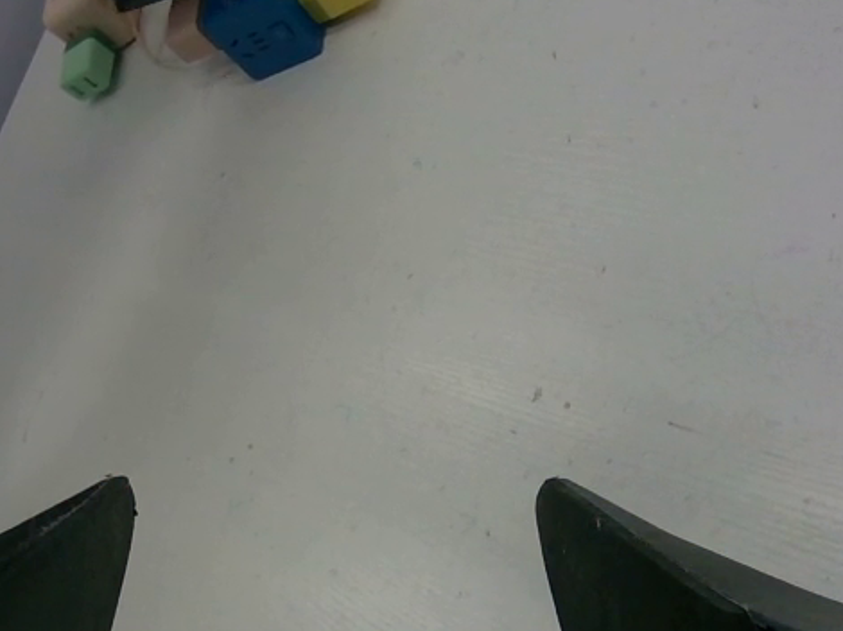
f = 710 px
Question: Depth of the block at (x=264, y=24) from the viewer?
Answer: Around 45.2 centimetres

Question: Left of the end effector or right of it, where's the block at (x=264, y=24)?
Answer: Left

